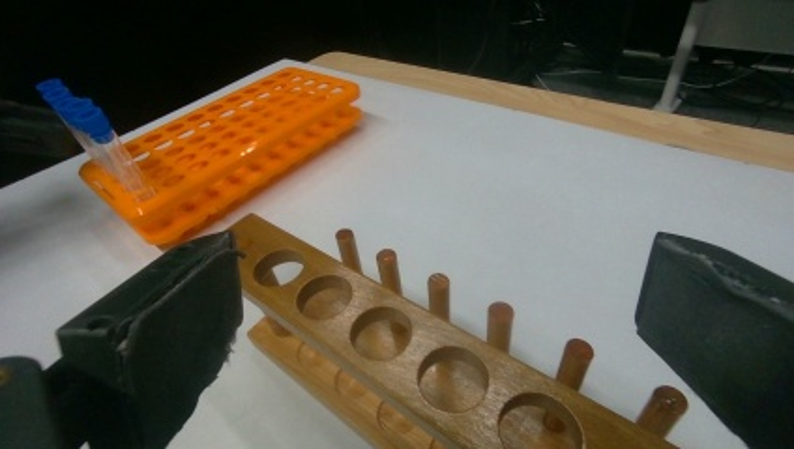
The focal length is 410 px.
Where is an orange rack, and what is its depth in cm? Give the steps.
Pixel: (229, 146)
Edges: (115, 211), (358, 89)
Span in pixels = sqrt((358 - 115)^2 + (211 - 89)^2) = 272 px
Physical span ≈ 23.6 cm
Distance from the camera = focal length * physical span / span in pixels = 410 * 23.6 / 272 = 35.6 cm
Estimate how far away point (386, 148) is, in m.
0.404
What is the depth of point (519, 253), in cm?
28.2
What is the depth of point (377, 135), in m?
0.425
